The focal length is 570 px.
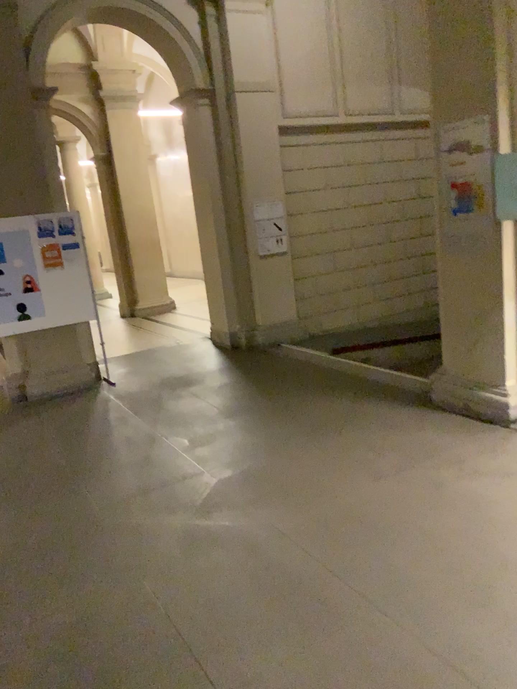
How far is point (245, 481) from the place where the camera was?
3.63 m

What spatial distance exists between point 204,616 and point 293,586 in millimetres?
408

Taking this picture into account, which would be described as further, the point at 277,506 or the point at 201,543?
the point at 277,506

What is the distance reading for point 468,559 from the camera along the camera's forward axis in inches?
102

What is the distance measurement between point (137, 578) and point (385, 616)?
3.87 ft

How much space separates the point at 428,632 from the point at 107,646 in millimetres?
1266

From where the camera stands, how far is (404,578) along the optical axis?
2492mm

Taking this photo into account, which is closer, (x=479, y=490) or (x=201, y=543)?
(x=201, y=543)

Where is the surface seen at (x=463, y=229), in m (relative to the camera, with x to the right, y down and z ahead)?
(1.46, -0.77, 4.05)

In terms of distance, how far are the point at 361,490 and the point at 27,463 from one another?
8.46 feet

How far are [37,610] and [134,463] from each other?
5.15 ft

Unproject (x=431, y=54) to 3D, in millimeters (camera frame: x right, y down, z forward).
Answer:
(1218, -1987, 4004)

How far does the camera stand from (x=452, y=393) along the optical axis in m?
4.42

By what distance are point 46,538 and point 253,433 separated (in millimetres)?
1706

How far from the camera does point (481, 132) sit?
3744mm

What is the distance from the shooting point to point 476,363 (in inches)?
165

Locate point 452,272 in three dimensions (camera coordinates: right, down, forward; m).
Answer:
(1.45, -0.48, 4.25)

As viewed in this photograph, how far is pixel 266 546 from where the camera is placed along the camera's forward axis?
2871mm

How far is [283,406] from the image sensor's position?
16.1 feet

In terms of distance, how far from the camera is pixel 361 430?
423cm
